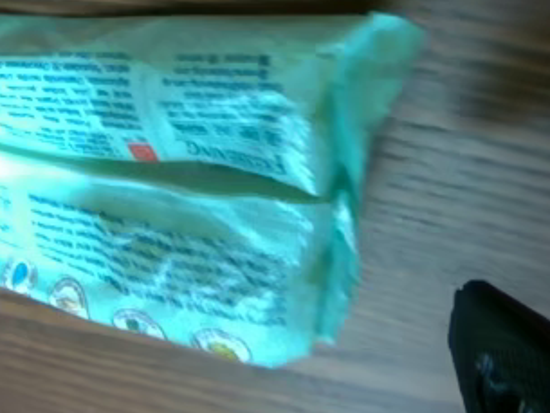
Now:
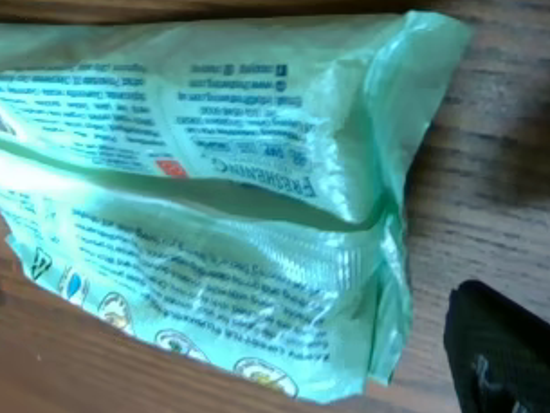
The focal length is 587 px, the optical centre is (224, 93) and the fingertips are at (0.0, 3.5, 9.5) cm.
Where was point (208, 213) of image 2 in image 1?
[178, 192]
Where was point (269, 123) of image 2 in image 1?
[249, 107]
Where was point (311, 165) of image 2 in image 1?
[284, 145]
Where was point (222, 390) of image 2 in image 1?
[149, 379]
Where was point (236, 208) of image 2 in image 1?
[207, 186]
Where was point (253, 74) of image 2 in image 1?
[237, 63]
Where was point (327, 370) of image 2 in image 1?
[282, 334]
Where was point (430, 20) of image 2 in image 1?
[391, 22]
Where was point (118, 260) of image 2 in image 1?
[77, 244]
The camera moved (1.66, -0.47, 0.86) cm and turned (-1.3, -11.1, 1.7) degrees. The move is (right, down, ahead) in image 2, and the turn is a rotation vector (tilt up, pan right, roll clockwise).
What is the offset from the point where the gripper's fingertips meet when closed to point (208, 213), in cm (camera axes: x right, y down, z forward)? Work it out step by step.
Match in image 1: (178, 192)
Lens distortion: small
With the camera's turn undone = (178, 192) rotated by (1.3, 11.1, -1.7) degrees = (295, 178)
Parallax in x = 295 - 208 = 87 px
Pixels from centre = 295 - 224 = 71 px
Depth = (focal length × move right - pixels from centre × move ahead) / parallax = (587 × 1.66 - 71 × 0.86) / 87 = (974.42 - 61.06) / 87 = 913.36 / 87 = 10.5 cm
Right of the camera = (x - centre x) × depth / focal length = (208 - 224) × 10.5 / 587 = -0.3 cm
Down from the camera = (y - centre y) × depth / focal length = (213 - 93) × 10.5 / 587 = 2.1 cm
From the fingertips = (right, down, depth) - fingertips = (-0.3, 2.1, 10.5) - (0.0, 3.5, 9.5) = (-0.3, -1.4, 1.0) cm
Between the fingers? maybe
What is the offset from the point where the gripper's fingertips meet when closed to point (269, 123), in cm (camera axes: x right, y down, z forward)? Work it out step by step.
Match in image 1: (249, 107)
Lens distortion: small
With the camera's turn undone = (249, 107) rotated by (1.3, 11.1, -1.7) degrees = (366, 91)
Parallax in x = 366 - 269 = 97 px
Pixels from centre = 366 - 224 = 142 px
Depth = (focal length × move right - pixels from centre × move ahead) / parallax = (587 × 1.66 - 142 × 0.86) / 97 = (974.42 - 122.12) / 97 = 852.3 / 97 = 8.8 cm
Right of the camera = (x - centre x) × depth / focal length = (269 - 224) × 8.8 / 587 = 0.7 cm
Down from the camera = (y - centre y) × depth / focal length = (123 - 93) × 8.8 / 587 = 0.4 cm
From the fingertips = (right, down, depth) - fingertips = (0.7, 0.4, 8.8) - (0.0, 3.5, 9.5) = (0.7, -3.1, -0.7) cm
Between the fingers? no
